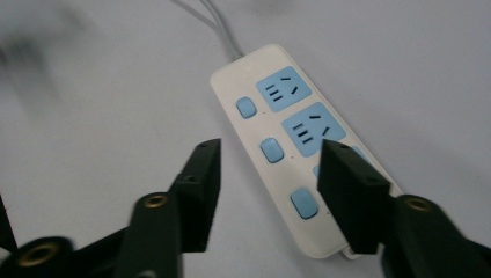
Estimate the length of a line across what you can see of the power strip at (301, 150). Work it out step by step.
True size: about 7.0 cm
Edge pixels: (264, 182), (341, 119)
Apparent size = sqrt((341 - 264)^2 + (182 - 119)^2) = 99 px
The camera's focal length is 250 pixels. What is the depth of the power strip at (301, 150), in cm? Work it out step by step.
Depth = focal length * true size / apparent size = 250 * 7.0 / 99 = 17.7 cm
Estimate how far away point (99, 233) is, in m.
0.206
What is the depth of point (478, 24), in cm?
21.4
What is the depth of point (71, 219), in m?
0.217
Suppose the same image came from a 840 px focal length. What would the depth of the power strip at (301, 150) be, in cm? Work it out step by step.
Depth = focal length * true size / apparent size = 840 * 7.0 / 99 = 59.4 cm
